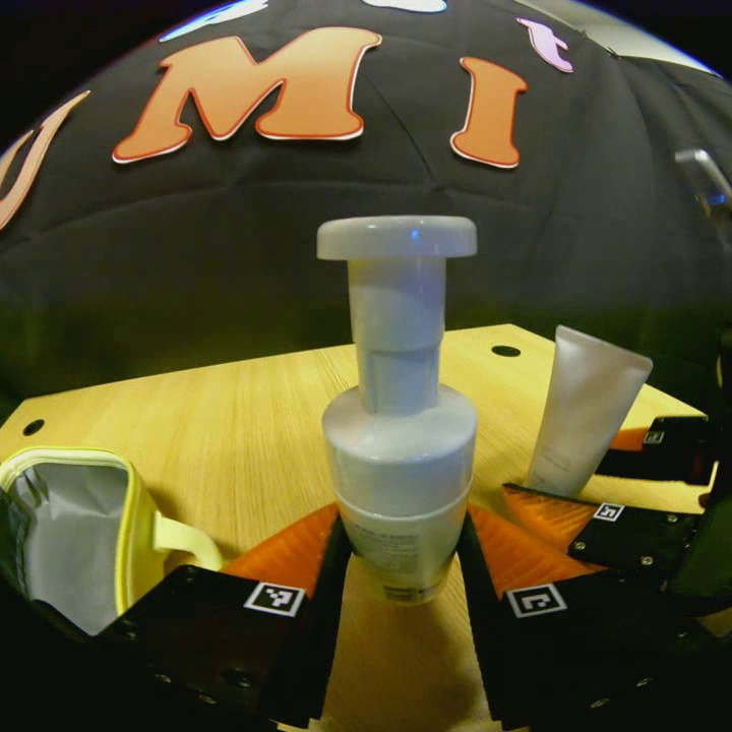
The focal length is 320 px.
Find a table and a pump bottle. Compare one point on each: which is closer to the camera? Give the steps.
Table: pixel (234, 427), depth ≈ 36.6 cm
Pump bottle: pixel (400, 446), depth ≈ 8.1 cm
Compare the depths: 8.1 < 36.6
Closer to the camera: pump bottle
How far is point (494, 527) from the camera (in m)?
0.115
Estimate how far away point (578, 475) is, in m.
0.188
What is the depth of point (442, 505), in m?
0.091
